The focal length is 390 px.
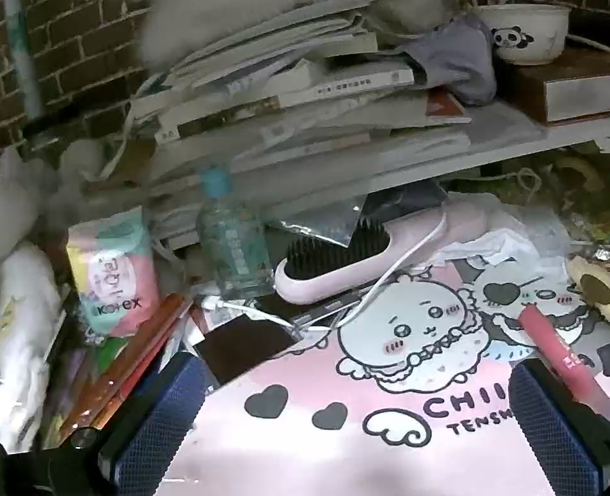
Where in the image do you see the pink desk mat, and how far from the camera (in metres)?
(289, 484), 0.189 metres

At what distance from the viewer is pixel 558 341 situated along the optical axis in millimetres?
208

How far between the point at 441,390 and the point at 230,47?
0.341 metres

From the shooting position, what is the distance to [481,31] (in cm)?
32.0

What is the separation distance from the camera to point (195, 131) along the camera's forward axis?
1.207 feet

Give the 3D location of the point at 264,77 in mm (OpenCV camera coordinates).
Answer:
(-40, -152, 327)

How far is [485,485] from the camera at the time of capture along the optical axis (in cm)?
16.3

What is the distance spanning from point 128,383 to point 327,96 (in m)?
0.285

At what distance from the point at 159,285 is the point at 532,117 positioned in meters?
0.381

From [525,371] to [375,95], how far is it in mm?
299

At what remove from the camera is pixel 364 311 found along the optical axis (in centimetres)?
29.1

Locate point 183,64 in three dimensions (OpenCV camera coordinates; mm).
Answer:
(-129, -185, 355)

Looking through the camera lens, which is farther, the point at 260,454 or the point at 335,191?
the point at 335,191

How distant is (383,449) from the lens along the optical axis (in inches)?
7.74

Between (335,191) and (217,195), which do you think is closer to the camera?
(217,195)

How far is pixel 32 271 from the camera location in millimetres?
250

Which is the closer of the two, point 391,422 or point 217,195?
point 391,422

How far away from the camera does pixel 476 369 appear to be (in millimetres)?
227
